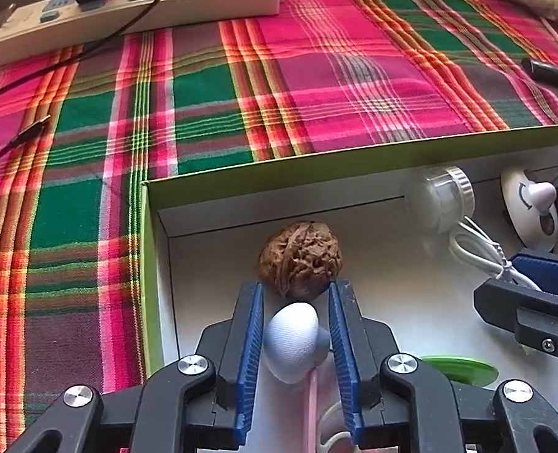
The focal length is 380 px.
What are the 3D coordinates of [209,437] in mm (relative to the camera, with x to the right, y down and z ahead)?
(-15, 44, 70)

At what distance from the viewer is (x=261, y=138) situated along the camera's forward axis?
18.6 centimetres

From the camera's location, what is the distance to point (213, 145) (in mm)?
183

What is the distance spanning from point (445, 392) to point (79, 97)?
24.8 cm

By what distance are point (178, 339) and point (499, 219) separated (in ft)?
0.49

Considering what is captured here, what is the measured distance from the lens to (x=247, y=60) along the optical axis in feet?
0.74

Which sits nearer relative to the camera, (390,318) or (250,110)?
(390,318)

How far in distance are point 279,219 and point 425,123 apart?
0.11 meters

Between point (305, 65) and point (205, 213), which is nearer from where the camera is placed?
point (205, 213)

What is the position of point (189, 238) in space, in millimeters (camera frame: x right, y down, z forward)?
(-36, 5, 151)

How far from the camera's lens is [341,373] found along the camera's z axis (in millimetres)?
87

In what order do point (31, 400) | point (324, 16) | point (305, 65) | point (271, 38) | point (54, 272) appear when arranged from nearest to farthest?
point (31, 400)
point (54, 272)
point (305, 65)
point (271, 38)
point (324, 16)

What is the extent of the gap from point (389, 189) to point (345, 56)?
4.98 inches

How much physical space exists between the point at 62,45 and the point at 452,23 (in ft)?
1.12

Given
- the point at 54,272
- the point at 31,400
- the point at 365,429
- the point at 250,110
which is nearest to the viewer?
the point at 365,429

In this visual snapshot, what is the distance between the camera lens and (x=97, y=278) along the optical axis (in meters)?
0.14

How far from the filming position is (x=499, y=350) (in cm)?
12.5

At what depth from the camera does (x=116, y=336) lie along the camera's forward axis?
0.429 ft

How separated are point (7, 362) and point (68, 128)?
13.6 cm

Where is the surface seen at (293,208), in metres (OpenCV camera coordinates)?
(0.006, -0.007, 0.152)

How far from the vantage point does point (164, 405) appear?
0.224 ft

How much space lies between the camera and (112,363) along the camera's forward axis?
0.409 ft
